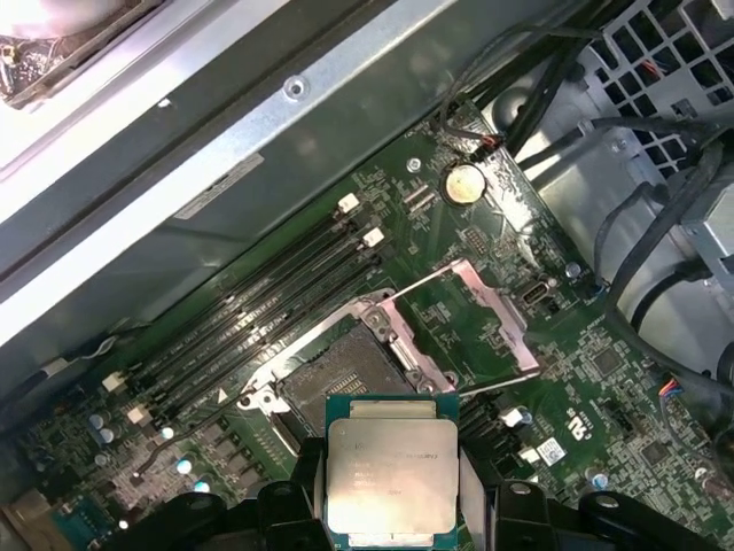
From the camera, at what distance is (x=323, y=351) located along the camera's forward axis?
24.1 centimetres

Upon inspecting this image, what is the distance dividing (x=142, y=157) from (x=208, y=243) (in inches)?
3.72

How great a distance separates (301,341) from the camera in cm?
24.2

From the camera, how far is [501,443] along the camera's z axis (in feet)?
0.786

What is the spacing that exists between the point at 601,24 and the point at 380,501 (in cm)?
23.9

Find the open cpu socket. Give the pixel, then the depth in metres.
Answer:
[345,377], 0.242 metres

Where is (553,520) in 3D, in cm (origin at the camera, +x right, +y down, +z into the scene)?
(4.4, 5.6, 10.6)

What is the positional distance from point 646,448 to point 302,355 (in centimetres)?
19.7

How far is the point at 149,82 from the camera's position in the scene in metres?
0.259

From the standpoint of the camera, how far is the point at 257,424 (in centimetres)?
24.5

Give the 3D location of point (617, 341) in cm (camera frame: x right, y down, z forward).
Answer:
(13.8, 3.2, 24.6)

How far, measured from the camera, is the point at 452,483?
14.9cm

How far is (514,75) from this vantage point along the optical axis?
25.0 centimetres

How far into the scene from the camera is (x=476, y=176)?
0.767 feet

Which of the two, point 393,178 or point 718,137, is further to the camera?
point 393,178

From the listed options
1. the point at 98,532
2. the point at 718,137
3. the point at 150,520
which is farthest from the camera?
the point at 98,532

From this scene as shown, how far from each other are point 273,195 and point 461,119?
0.114 m

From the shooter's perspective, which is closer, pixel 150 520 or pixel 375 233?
pixel 150 520
